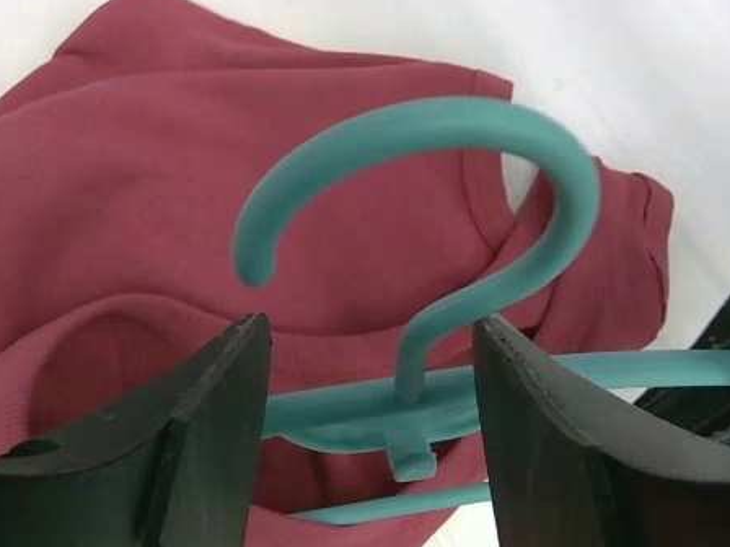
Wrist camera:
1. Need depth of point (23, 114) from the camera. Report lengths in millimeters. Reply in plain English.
The distance from the camera to point (23, 114) is 223 mm.
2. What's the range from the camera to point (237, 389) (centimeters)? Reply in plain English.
The camera is separated from point (237, 389) by 11.7 cm.
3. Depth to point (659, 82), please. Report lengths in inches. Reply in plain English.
Point (659, 82) is at a depth of 13.8 in.
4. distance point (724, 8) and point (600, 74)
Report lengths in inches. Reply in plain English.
The real-world distance between point (724, 8) and point (600, 74) is approximately 4.2 in.
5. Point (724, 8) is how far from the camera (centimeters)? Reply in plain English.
The estimated depth of point (724, 8) from the camera is 37.2 cm.
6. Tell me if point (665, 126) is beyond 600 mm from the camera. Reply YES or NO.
NO
